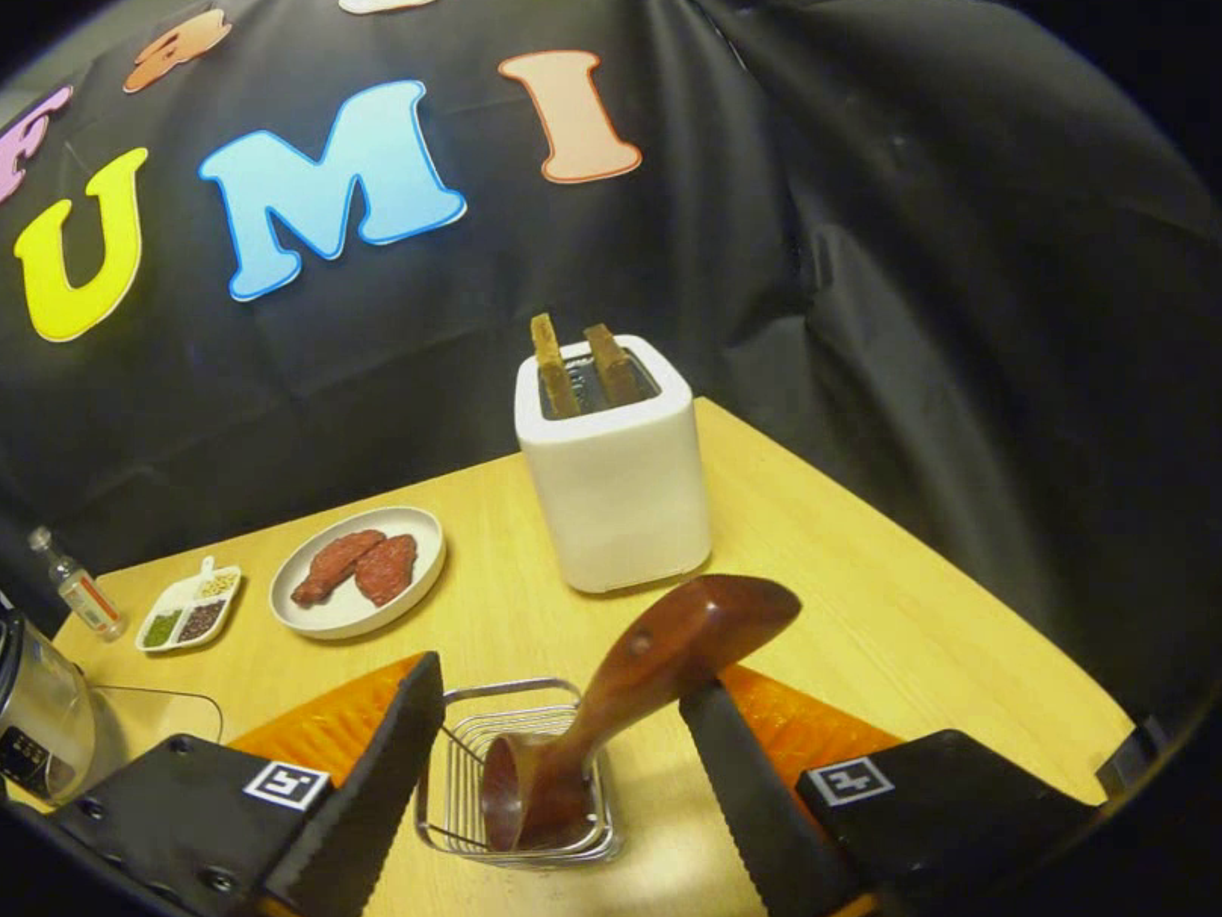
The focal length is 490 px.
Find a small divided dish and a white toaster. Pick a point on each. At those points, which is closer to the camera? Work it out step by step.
Small divided dish: pixel (191, 609), depth ≈ 43.8 cm
White toaster: pixel (616, 472), depth ≈ 30.2 cm
Depths: 30.2 < 43.8
Closer to the camera: white toaster
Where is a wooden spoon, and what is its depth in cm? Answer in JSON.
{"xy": [632, 692], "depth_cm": 10.7}
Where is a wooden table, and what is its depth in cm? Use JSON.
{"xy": [918, 615], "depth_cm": 24.3}
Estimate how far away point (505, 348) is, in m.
0.706
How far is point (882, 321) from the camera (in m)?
0.623
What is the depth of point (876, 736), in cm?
7.6
